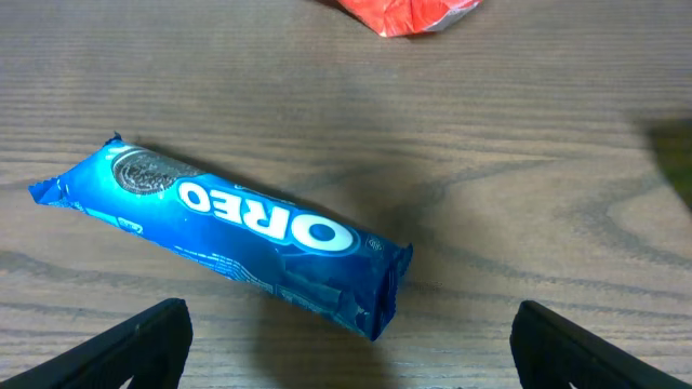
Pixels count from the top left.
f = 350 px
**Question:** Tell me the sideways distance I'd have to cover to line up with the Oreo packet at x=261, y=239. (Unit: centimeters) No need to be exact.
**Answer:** To line the gripper up with the Oreo packet at x=261, y=239, it needs to move 4 centimeters to the left.

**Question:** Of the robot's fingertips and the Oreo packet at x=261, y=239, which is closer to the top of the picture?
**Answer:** The Oreo packet at x=261, y=239 is nearer the top of the picture than the robot's fingertips.

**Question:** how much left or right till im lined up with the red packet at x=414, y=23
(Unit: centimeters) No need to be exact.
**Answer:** To line the gripper up with the red packet at x=414, y=23, it needs to move 4 centimeters to the right.

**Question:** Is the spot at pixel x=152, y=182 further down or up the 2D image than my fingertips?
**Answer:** The spot at pixel x=152, y=182 is further up in the 2D image.

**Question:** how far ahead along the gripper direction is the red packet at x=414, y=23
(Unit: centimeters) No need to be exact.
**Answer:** Looking down the gripper's axis, the fingertips are behind the red packet at x=414, y=23 by 19 centimeters.

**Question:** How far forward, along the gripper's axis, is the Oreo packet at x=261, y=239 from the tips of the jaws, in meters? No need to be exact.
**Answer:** The axial distance from the jaws to the Oreo packet at x=261, y=239 is 0.07 meters.

